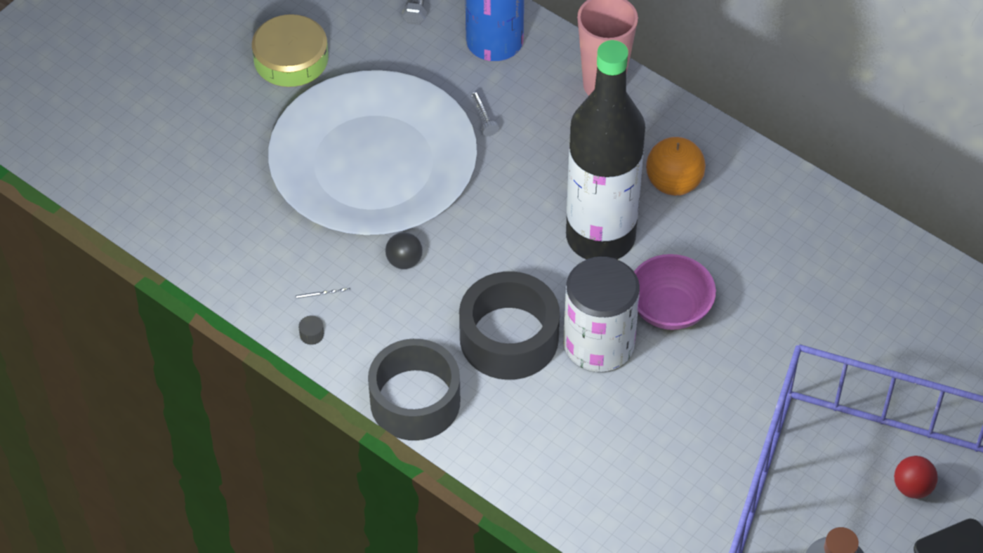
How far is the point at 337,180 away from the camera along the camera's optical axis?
2.476m

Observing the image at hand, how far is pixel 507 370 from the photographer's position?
2.317 meters

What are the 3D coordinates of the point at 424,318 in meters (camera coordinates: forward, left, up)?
(2.377, 0.071, -0.044)

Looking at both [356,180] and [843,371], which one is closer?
[843,371]

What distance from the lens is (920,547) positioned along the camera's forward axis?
2.212m

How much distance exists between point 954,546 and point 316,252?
73.5 cm

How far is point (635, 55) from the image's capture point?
2.992 meters

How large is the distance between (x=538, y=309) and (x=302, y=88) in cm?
41.0

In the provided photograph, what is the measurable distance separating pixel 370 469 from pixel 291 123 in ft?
2.891

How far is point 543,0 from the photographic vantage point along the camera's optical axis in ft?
9.989

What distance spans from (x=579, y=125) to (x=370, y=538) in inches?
24.69

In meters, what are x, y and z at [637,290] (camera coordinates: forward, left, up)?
(2.266, -0.147, -0.014)

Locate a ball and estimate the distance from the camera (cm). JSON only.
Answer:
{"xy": [404, 250], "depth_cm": 238.2}

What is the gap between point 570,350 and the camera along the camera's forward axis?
7.642 feet

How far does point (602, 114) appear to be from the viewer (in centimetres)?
224.2

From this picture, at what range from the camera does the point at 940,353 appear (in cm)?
235.1

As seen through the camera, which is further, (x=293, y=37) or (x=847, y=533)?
(x=293, y=37)

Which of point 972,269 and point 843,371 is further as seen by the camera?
point 972,269

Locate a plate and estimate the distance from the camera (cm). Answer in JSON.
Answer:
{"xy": [372, 152], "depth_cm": 249.8}
